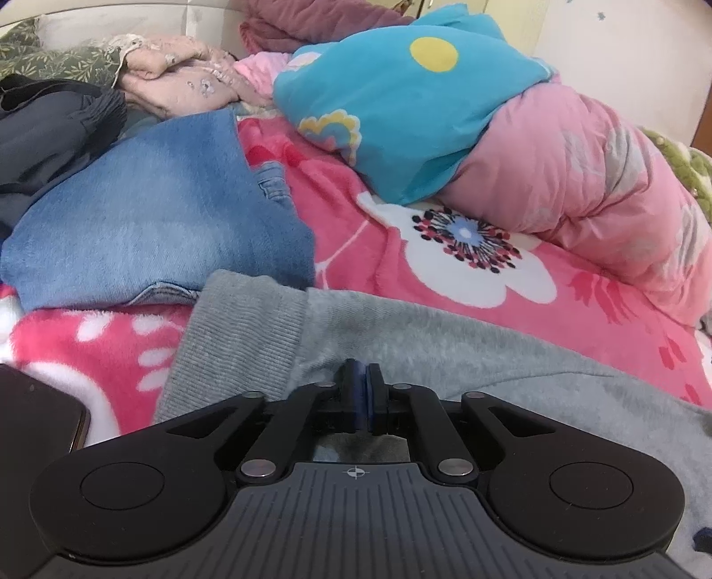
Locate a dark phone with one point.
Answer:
(31,414)

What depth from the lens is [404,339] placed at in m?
0.163

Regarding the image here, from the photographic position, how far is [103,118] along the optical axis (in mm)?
169

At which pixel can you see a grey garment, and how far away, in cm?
[445,348], 17.5 cm

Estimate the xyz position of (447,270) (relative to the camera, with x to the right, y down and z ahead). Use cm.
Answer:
(8.0, -2.0, 28.9)

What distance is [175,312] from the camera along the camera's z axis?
6.14 inches

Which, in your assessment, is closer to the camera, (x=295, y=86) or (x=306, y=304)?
(x=306, y=304)

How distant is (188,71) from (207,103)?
70 millimetres

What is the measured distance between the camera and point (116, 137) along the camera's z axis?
0.673 ft

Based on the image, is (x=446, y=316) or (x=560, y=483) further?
(x=446, y=316)

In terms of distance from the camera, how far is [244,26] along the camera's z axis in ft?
2.019

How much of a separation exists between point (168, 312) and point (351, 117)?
0.936 feet

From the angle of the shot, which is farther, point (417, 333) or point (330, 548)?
point (417, 333)

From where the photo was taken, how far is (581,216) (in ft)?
1.197

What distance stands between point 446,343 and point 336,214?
176mm

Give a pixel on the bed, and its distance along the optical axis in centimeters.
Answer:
(365, 250), 27.5 centimeters

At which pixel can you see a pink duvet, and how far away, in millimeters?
(579, 178), 310 millimeters

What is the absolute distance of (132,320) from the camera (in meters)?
0.139

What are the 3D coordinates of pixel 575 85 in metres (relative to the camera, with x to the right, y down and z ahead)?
(1.546, -1.469, 1.643)

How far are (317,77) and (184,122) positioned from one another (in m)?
0.174

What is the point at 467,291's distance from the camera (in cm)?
27.4
